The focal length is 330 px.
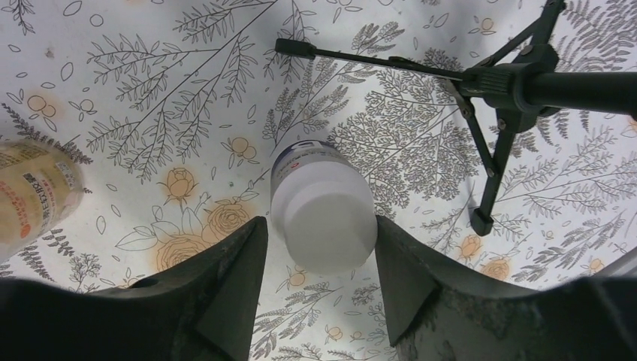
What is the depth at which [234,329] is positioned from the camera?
102 mm

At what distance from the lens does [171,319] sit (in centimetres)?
6.1

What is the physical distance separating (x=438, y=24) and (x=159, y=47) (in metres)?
0.17

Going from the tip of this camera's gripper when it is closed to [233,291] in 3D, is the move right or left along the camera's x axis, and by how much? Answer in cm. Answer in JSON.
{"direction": "left", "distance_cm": 2.7}

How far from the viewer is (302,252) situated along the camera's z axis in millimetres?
139

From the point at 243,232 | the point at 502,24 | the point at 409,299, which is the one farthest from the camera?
the point at 502,24

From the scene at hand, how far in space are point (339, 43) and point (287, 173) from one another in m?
0.09

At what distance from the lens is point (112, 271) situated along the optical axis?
0.21 meters

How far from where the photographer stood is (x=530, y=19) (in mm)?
212

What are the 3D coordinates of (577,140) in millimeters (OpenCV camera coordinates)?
(197, -34, 247)

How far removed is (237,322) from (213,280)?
0.03 metres

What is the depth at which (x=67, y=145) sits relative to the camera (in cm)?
18.5

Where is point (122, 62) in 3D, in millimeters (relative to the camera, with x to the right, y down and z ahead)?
(-109, -67, 177)

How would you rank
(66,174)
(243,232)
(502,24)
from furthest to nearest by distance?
(502,24) → (66,174) → (243,232)

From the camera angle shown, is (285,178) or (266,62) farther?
(266,62)

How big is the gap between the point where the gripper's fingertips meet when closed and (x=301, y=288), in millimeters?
112

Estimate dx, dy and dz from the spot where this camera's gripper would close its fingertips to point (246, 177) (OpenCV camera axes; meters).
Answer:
(-0.047, -0.023, 0.060)

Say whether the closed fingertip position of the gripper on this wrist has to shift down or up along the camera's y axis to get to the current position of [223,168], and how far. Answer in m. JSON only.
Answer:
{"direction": "up", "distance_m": 0.028}

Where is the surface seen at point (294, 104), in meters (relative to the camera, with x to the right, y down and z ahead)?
(-0.017, -0.049, 0.201)

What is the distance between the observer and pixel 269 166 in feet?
0.69

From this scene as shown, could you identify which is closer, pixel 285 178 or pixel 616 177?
pixel 285 178

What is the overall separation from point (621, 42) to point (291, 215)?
0.881 ft

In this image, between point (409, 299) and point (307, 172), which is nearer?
point (409, 299)

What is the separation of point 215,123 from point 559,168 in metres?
0.26

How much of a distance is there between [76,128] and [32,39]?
47mm

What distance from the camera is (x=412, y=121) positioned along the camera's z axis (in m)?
0.22

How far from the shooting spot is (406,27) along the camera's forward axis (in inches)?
7.82
